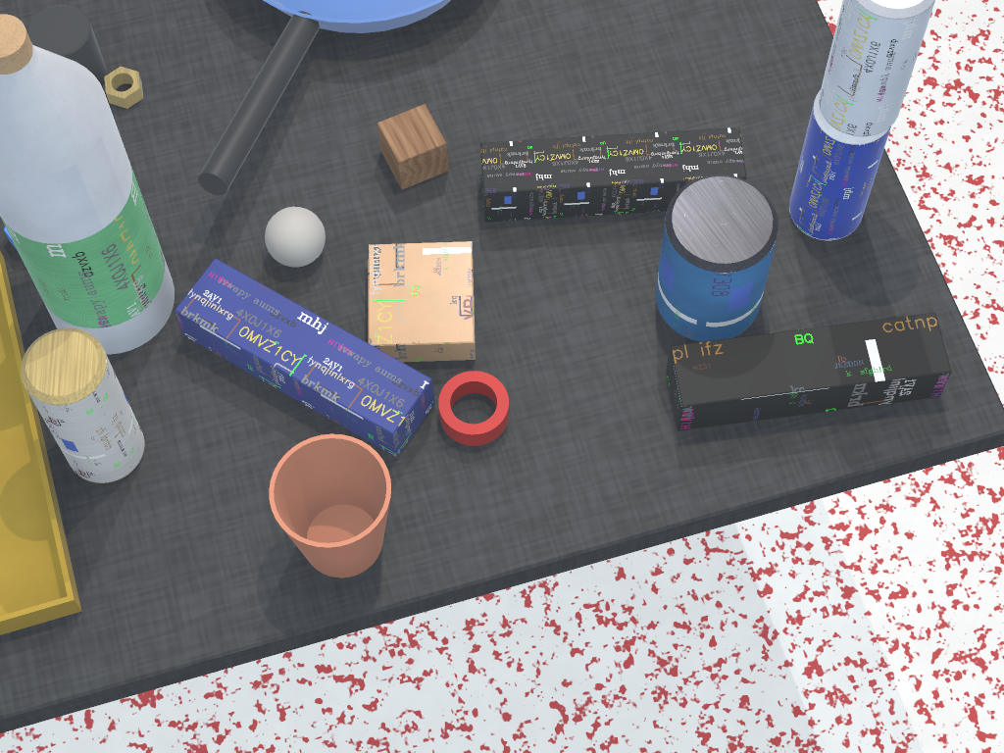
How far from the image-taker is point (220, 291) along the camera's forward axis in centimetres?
126.2

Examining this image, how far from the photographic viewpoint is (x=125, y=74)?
1.374 meters

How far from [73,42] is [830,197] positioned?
555 mm

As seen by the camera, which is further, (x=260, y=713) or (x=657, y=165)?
(x=260, y=713)

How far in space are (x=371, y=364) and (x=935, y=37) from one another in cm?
130.7

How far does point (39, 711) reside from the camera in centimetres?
118.3

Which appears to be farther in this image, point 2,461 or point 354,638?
point 354,638

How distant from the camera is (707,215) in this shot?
1202 mm

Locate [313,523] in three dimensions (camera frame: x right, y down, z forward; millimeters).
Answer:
(-126, 98, 1225)

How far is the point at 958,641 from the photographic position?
1.960m

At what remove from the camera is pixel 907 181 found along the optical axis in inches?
87.02

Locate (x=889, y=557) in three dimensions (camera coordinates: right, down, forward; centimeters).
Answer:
(42.3, 19.7, 200.3)

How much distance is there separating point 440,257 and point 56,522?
317mm

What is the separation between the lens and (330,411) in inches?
49.06

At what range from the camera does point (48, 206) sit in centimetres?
110.7

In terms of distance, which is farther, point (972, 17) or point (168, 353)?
point (972, 17)

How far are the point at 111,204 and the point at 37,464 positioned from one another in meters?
0.211
